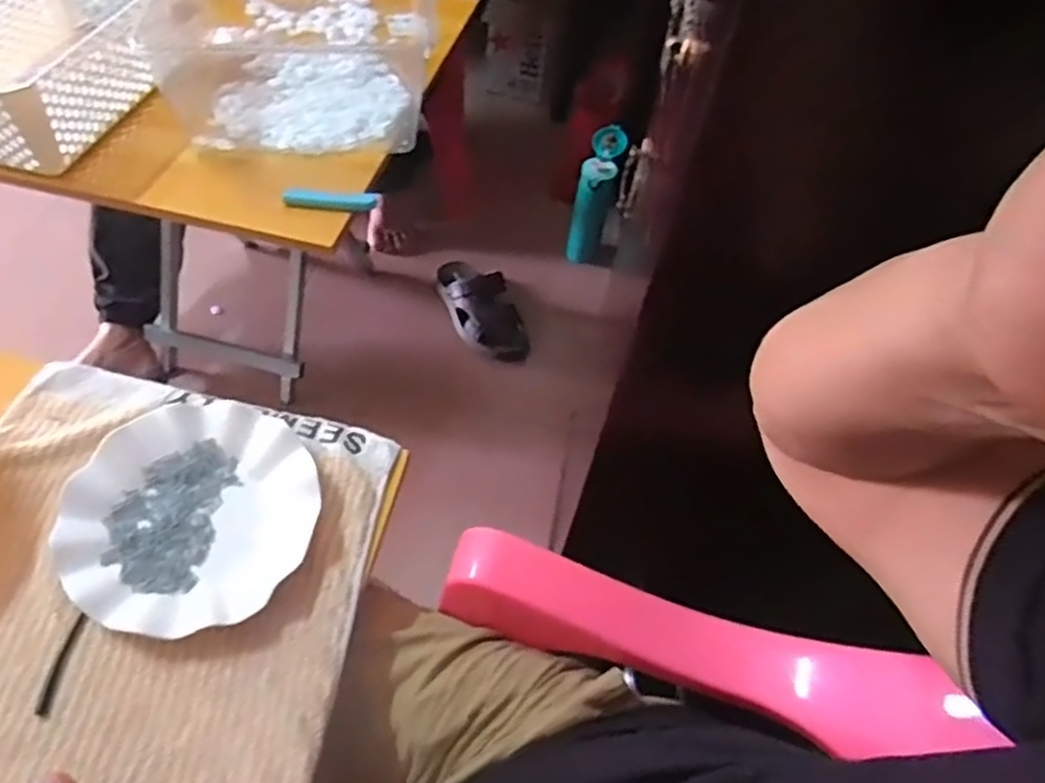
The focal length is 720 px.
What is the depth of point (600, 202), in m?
1.371
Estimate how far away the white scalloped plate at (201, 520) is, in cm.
53.2
